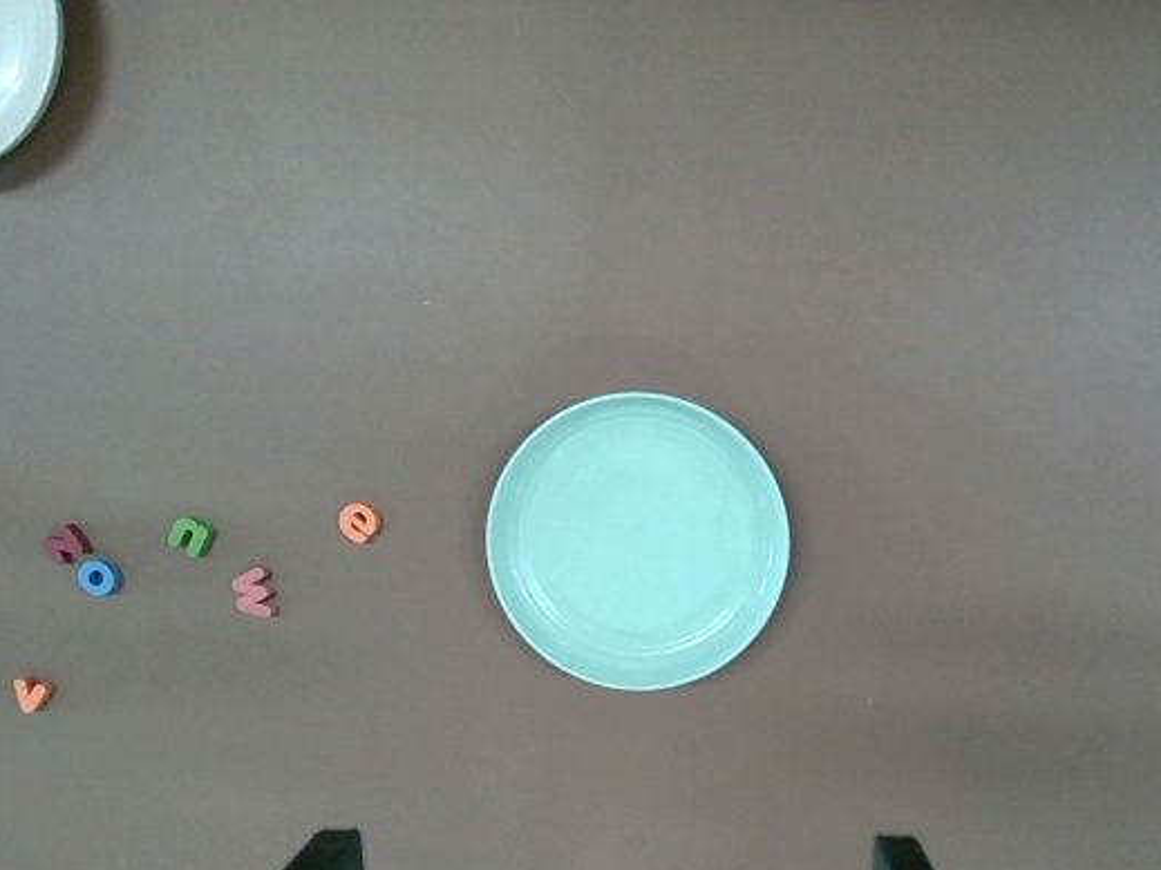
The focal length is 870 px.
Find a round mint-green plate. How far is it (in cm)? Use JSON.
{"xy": [636, 508], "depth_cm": 58.2}
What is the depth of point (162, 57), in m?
0.543
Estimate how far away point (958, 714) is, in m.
0.607
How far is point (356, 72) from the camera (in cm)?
54.1
